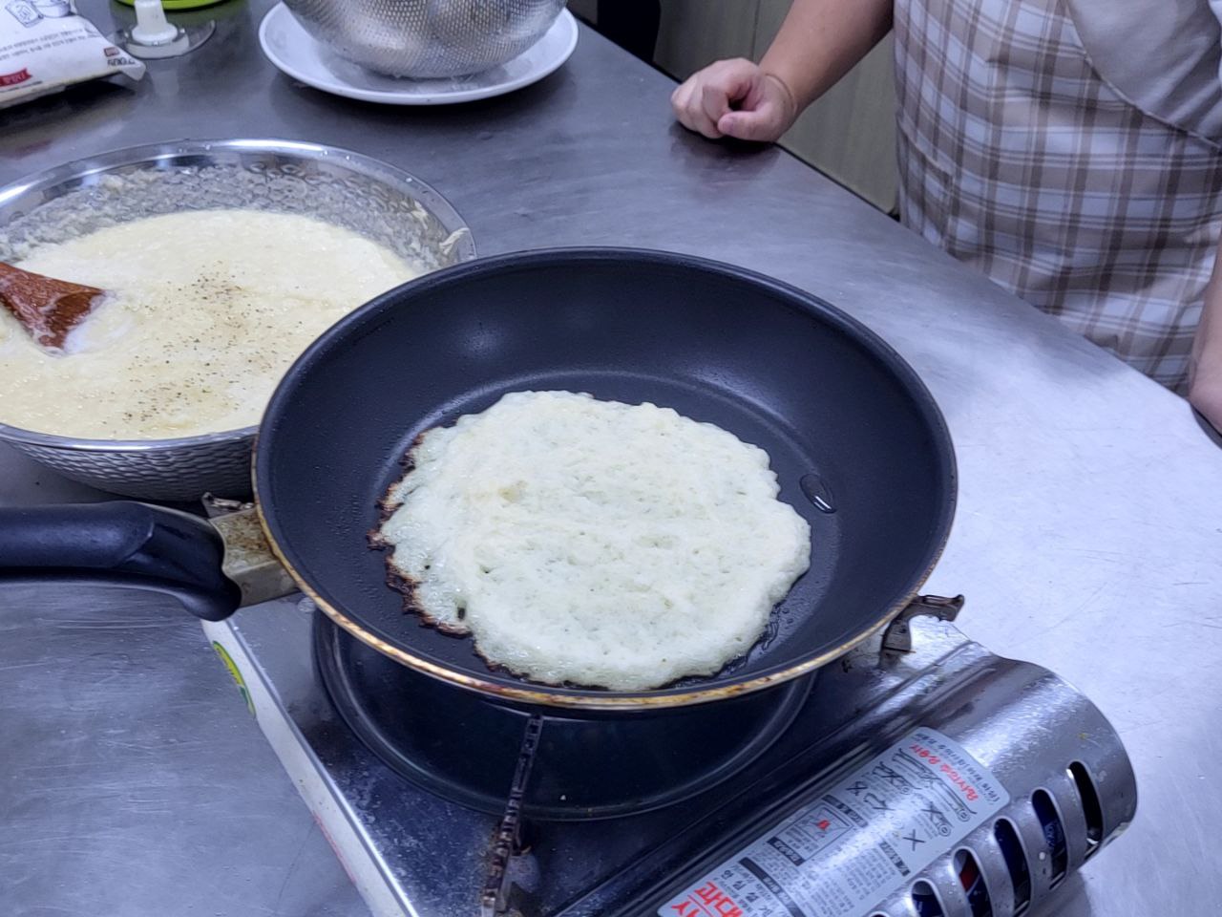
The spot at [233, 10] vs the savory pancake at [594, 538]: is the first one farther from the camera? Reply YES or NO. YES
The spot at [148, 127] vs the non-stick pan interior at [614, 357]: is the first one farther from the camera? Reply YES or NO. YES
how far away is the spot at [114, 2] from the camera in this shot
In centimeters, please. 108.6 centimeters
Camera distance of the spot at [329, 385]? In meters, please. 0.650 meters
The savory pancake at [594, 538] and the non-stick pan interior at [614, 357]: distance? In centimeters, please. 12.5 centimeters
